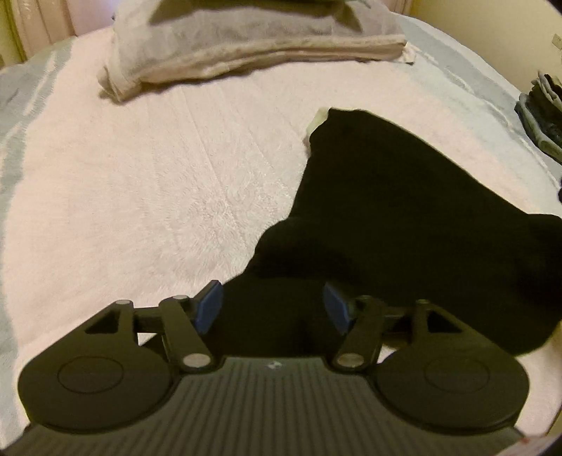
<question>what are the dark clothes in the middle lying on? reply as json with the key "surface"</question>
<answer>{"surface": "a bed with a pale pink cover"}</answer>
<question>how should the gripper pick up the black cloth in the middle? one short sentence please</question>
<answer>pinch a raised fold gently and lift slowly so it doesn't drag the cover along.</answer>
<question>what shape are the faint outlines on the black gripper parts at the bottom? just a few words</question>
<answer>oval, like flattened circles</answer>
<question>Give me the depth of the pink cover at (x=141, y=181). Give it in inches.</question>
<answer>10.9 inches</answer>
<question>how far away is the pink cover at (x=141, y=181) from the black garment at (x=386, y=210)
Give it in inches.</question>
<answer>11.1 inches</answer>
